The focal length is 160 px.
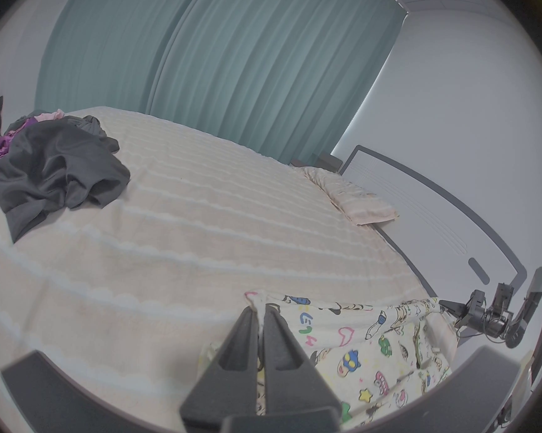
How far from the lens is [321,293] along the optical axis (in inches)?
10.50

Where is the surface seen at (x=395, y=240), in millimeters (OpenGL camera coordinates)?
(756, -135, -833)

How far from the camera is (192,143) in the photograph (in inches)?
24.93

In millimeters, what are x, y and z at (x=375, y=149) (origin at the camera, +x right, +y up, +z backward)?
(843, 537, -1128)

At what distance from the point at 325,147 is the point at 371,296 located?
161.3cm

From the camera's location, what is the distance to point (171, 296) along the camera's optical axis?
146mm

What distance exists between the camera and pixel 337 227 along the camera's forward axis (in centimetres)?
59.3

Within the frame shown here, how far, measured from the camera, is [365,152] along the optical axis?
119.5 cm

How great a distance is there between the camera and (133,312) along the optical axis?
11.0 cm

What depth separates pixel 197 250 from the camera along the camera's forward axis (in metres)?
0.216

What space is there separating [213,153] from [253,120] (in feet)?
2.711

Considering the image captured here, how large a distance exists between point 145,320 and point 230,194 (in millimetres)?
337

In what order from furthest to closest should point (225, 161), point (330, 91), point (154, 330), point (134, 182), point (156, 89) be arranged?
point (330, 91), point (156, 89), point (225, 161), point (134, 182), point (154, 330)

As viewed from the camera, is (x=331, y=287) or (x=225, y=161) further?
(x=225, y=161)

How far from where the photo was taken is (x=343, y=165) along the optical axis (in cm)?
140.0

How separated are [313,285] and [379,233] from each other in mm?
890

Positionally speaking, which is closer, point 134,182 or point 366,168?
point 134,182

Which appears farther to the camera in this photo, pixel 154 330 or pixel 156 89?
pixel 156 89

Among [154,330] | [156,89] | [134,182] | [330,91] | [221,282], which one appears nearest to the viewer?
[154,330]

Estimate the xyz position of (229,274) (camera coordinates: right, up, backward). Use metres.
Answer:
(-0.058, -0.081, -0.212)

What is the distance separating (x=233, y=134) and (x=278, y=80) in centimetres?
59.7

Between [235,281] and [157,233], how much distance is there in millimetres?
134

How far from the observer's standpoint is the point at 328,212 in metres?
0.688
